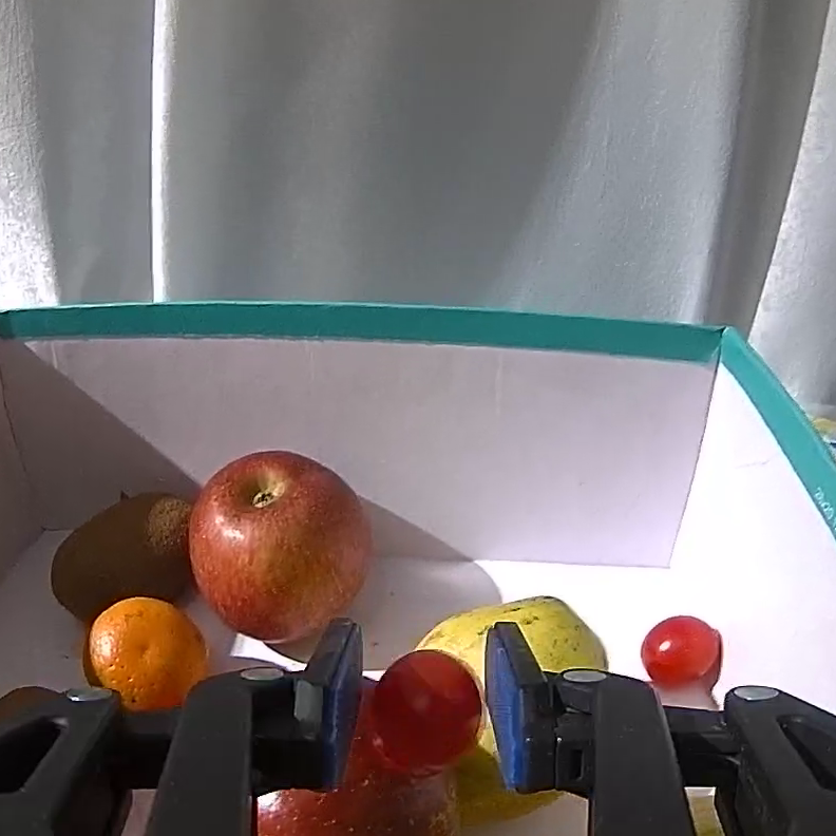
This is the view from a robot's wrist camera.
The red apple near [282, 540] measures 6.5 cm across.
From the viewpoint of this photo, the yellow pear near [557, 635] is 20.5 cm away.
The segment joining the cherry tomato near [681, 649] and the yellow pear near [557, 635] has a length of 7.0 cm.
